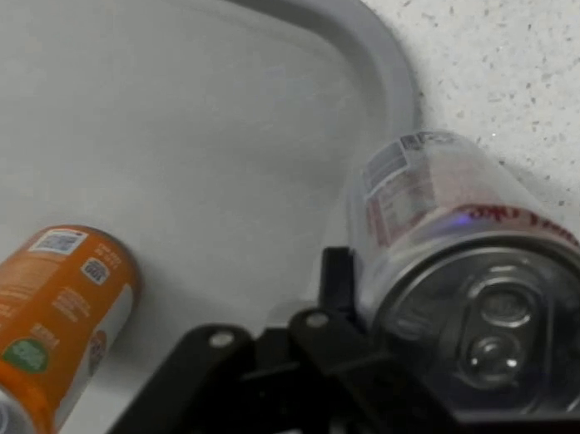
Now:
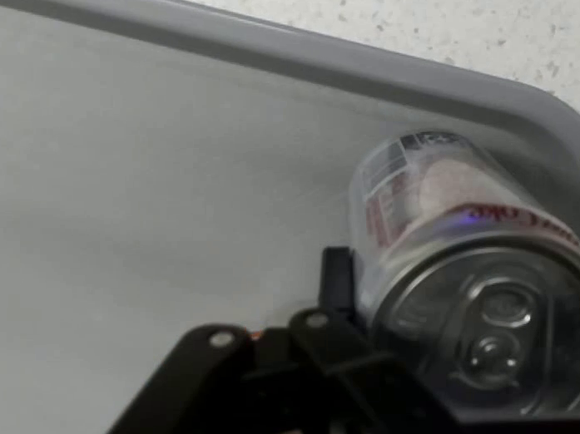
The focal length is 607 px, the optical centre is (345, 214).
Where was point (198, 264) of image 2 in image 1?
[0, 151]
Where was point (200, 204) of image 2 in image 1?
[1, 85]
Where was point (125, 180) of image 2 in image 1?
out of view
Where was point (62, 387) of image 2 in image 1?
out of view
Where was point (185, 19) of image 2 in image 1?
out of view
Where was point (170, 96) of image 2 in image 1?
out of view
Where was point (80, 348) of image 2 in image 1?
out of view
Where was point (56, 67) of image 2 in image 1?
out of view
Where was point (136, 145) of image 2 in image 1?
out of view
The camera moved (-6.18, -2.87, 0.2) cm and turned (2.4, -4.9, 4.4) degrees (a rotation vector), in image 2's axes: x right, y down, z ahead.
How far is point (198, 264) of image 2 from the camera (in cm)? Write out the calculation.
Same point in image 1: (0, 151)
Lens distortion: small
Corrected for the turn = (0, 151) rotated by (-2.4, 4.9, -4.4) degrees = (64, 202)
Shift in x = 64 − 198 = -134 px
Pixels from centre = 64 − 345 = -281 px
Depth = (focal length × move right − pixels from centre × move ahead) ÷ shift = (607 × (-6.18) − (-281) × 0.2) ÷ (-134) = (-3751.26 − (-56.2)) ÷ (-134) = -3695.06 ÷ (-134) = 27.6 cm
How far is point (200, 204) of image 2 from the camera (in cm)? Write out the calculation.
Same point in image 1: (1, 85)
Lens distortion: small
Corrected for the turn = (1, 85) rotated by (-2.4, 4.9, -4.4) degrees = (61, 140)
Shift in x = 61 − 200 = -139 px
Pixels from centre = 61 − 345 = -284 px
Depth = (focal length × move right − pixels from centre × move ahead) ÷ shift = (607 × (-6.18) − (-284) × 0.2) ÷ (-139) = (-3751.26 − (-56.8)) ÷ (-139) = -3694.46 ÷ (-139) = 26.6 cm
